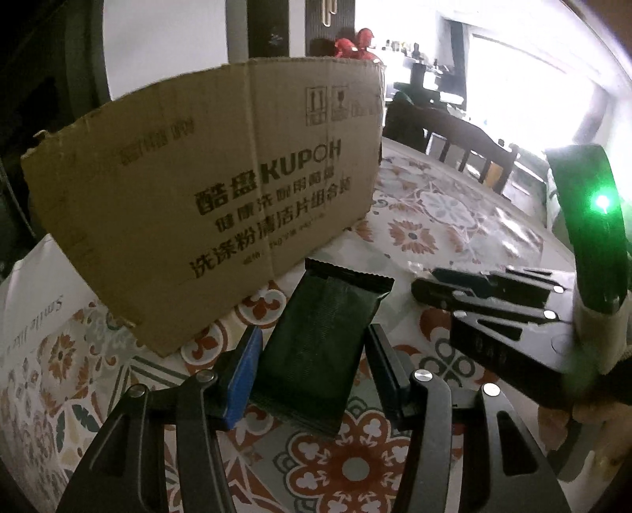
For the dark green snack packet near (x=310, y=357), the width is 0.045 meters.
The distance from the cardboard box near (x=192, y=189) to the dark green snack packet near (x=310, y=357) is 0.096 meters.
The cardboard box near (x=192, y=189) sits 0.096 meters from the camera.
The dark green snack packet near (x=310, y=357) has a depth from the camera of 0.111 meters.
